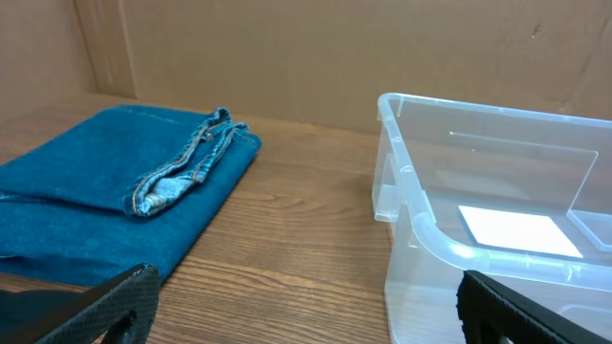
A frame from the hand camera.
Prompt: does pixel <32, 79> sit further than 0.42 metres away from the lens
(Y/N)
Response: Y

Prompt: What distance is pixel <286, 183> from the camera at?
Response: About 44.1 centimetres

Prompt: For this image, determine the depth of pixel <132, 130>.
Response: About 44.0 centimetres

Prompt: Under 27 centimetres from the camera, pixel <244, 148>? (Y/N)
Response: N

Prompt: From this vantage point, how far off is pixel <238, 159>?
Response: About 42.5 centimetres

